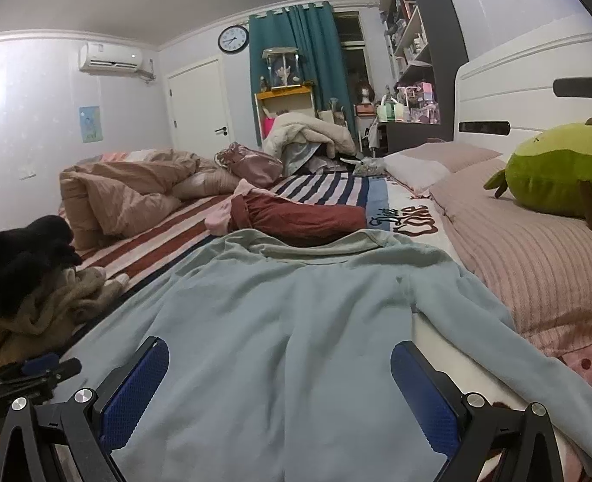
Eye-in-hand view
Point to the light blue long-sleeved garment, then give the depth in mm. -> (284, 316), 295 mm
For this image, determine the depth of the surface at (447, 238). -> Roughly 470 mm.
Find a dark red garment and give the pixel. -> (296, 220)
